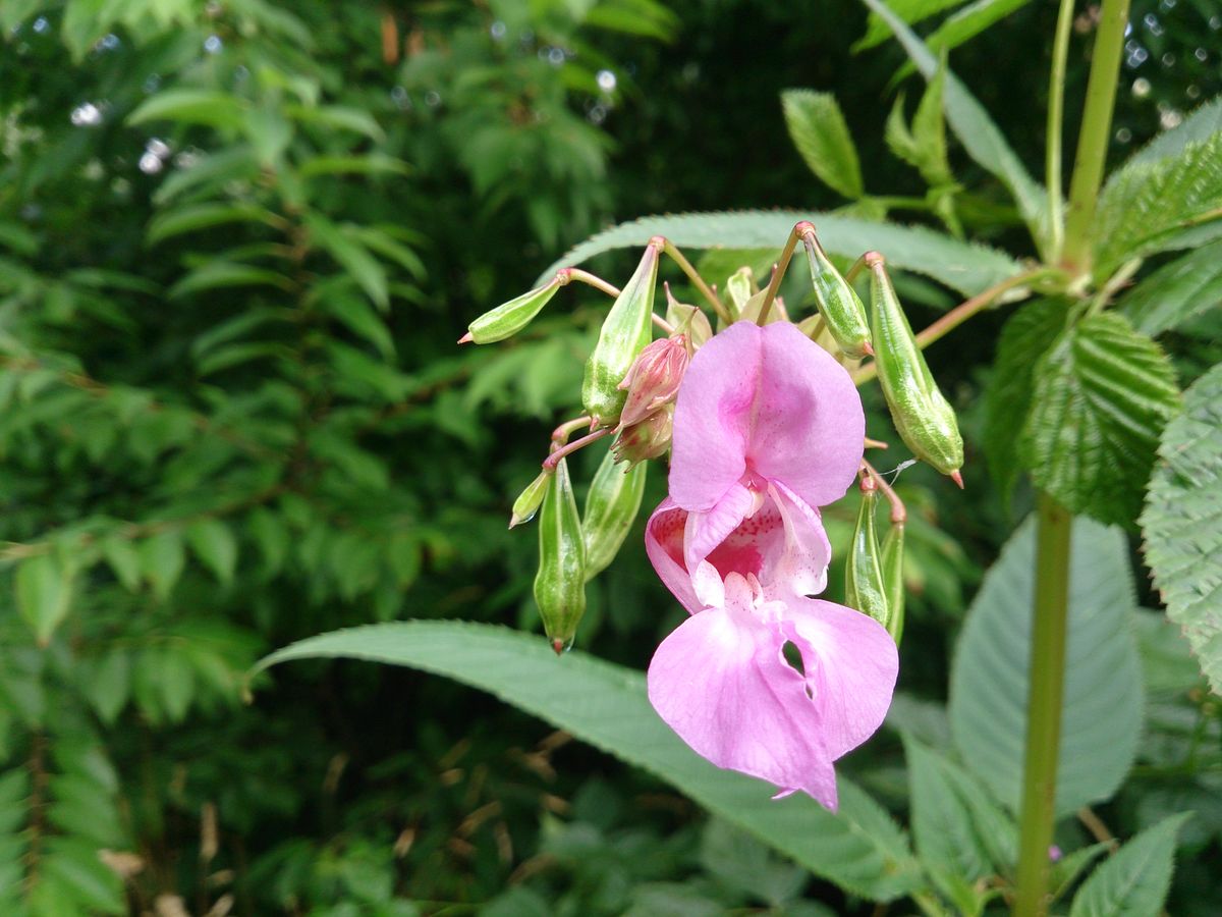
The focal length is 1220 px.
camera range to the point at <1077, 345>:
131 millimeters
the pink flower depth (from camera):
106 millimeters
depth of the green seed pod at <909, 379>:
102 millimeters
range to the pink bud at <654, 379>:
103 millimeters
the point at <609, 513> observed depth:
115 millimeters
